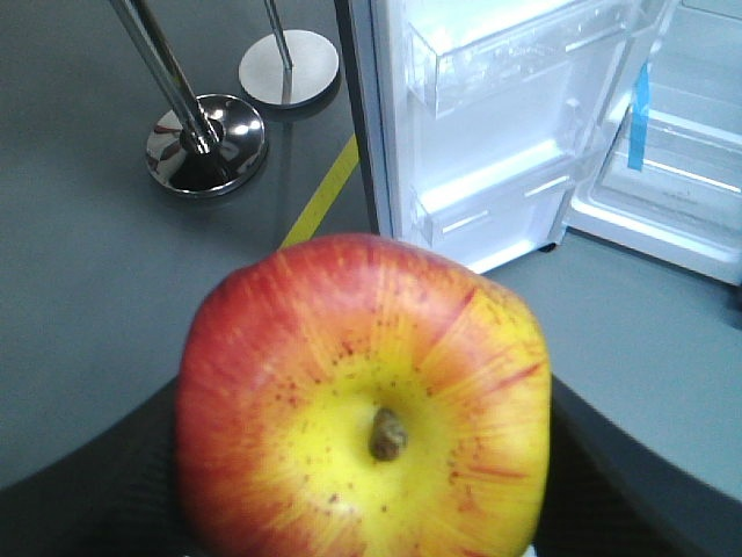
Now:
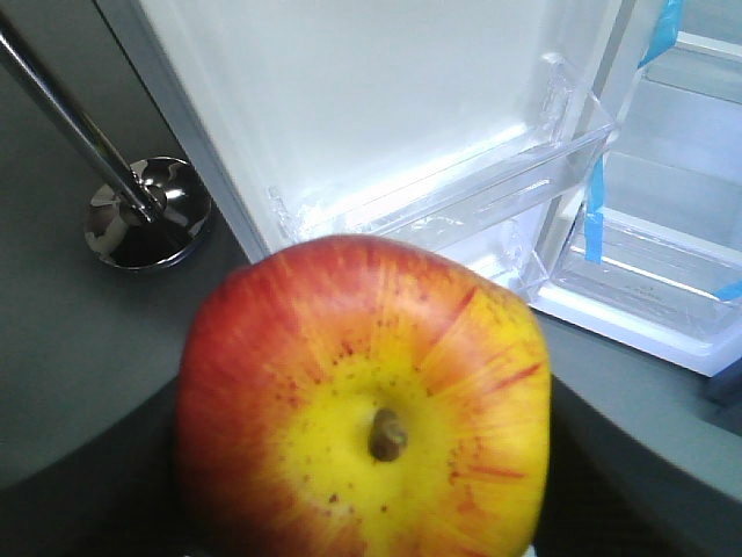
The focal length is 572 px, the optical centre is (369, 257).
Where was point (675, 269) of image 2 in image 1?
[710, 170]
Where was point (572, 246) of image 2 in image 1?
[616, 151]
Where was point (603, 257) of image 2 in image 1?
[646, 160]
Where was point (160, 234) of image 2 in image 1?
[213, 165]
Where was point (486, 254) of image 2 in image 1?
[546, 139]
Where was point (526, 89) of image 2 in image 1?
out of view
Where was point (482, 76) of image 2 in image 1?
out of view
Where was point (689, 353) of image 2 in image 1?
[719, 260]
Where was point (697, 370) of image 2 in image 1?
[724, 279]
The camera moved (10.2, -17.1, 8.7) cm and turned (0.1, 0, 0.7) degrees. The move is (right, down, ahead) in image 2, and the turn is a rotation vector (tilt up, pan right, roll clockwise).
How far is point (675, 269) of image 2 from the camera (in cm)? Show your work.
Same point in image 1: (710, 170)
Lens distortion: small
Corrected for the turn = (710, 170) rotated by (-0.1, 0, -0.7) degrees = (709, 167)
Parallax in y = 167 − 269 = -102 px
Pixels from centre = 167 − 257 = -90 px
Depth = (focal length × move down − pixels from centre × move ahead) ÷ parallax = (572 × (-17.1) − (-90) × 8.7) ÷ (-102) = (-9781.2 − (-783)) ÷ (-102) = -8998.2 ÷ (-102) = 88.2 cm
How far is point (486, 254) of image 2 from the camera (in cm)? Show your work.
Same point in image 1: (546, 139)
Lens distortion: small
Corrected for the turn = (546, 139) rotated by (-0.1, 0, -0.7) degrees = (544, 138)
Parallax in y = 138 − 254 = -116 px
Pixels from centre = 138 − 257 = -119 px
Depth = (focal length × move down − pixels from centre × move ahead) ÷ parallax = (572 × (-17.1) − (-119) × 8.7) ÷ (-116) = (-9781.2 − (-1035.3)) ÷ (-116) = -8745.9 ÷ (-116) = 75.4 cm
